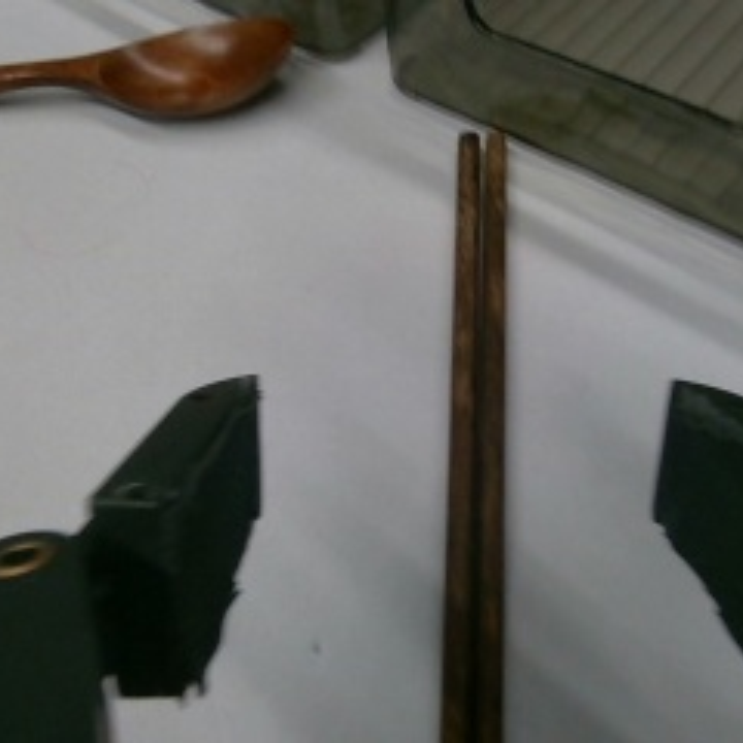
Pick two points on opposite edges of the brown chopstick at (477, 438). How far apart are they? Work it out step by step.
Physical size ≈ 1.1 cm
Endpoints: (449, 437), (502, 439)
Apparent size = √((502 − 449)² + (439 − 437)²) = 53 px
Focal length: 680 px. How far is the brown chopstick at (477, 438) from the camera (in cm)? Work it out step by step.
Depth = focal length × physical size / apparent size = 680 × 1.1 / 53 = 14.1 cm
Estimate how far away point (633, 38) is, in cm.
21.7
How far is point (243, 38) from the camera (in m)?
0.204
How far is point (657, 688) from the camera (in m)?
0.118
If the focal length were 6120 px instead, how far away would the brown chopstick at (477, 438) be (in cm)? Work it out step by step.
Depth = focal length × physical size / apparent size = 6120 × 1.1 / 53 = 127.0 cm
